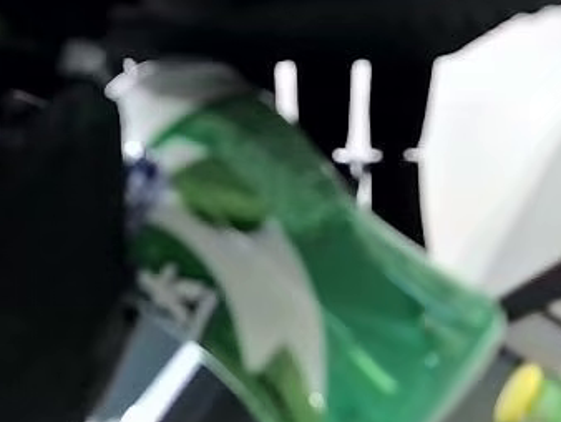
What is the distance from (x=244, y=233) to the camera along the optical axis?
86mm

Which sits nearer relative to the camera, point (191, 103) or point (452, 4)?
point (452, 4)

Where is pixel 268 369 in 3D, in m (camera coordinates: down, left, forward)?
(0.026, 0.002, 0.086)

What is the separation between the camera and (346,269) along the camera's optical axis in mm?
85

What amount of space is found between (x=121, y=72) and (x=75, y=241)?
38mm

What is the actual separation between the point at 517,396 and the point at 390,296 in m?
0.40

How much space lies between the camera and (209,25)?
6.5 cm

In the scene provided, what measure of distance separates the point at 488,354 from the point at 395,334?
1.6 centimetres

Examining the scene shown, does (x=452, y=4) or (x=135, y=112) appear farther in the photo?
(x=135, y=112)

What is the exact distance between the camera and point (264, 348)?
86 mm

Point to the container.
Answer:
(302,323)

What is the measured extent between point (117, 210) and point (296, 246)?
1.15 inches

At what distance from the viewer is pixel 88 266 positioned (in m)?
0.07

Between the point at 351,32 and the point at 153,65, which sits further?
the point at 153,65

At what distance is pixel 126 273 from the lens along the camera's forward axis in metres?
0.08

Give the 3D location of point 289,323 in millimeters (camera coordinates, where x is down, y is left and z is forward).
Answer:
(18, -2, 85)

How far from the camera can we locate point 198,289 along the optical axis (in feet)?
0.29

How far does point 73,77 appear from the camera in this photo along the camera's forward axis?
0.07 metres
